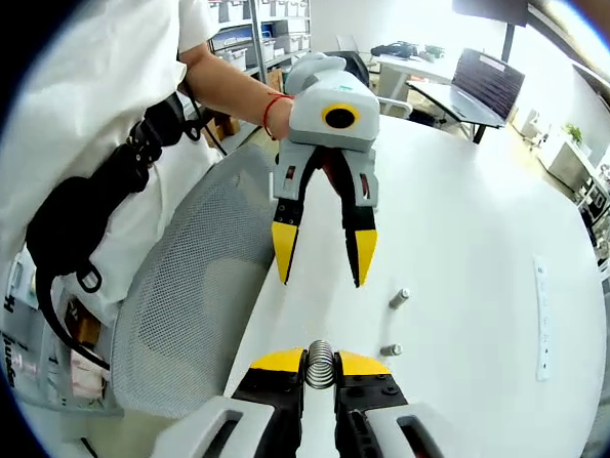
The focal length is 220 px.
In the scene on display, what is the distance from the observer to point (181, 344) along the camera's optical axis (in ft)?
0.76

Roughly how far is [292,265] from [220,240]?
0.12m

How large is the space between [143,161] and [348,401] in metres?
0.23

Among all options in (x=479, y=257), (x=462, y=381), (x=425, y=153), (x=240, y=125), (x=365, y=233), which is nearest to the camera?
(x=365, y=233)

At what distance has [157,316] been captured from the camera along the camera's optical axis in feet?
0.71

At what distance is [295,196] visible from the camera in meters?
0.18

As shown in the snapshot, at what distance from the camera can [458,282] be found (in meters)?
0.30

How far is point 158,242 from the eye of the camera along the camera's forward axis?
234 millimetres

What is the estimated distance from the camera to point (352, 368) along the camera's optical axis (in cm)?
8.0

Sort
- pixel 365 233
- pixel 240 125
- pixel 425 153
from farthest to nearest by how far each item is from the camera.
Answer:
pixel 240 125 → pixel 425 153 → pixel 365 233

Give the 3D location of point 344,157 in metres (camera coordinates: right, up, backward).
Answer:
(0.037, 0.068, -0.193)

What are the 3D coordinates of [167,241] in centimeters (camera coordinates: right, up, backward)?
(-18.2, -1.3, -24.6)

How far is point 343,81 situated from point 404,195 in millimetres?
332

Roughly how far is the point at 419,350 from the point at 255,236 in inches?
12.72

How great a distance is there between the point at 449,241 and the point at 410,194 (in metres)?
0.13

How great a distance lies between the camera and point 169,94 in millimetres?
173

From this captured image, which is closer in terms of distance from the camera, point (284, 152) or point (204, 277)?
point (284, 152)

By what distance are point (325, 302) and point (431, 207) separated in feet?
0.96

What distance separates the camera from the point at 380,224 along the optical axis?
0.38m

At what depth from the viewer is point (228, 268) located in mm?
320

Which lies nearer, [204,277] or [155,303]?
[155,303]

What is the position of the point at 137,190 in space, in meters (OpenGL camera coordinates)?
(-0.156, 0.040, -0.157)

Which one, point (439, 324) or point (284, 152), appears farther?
point (439, 324)
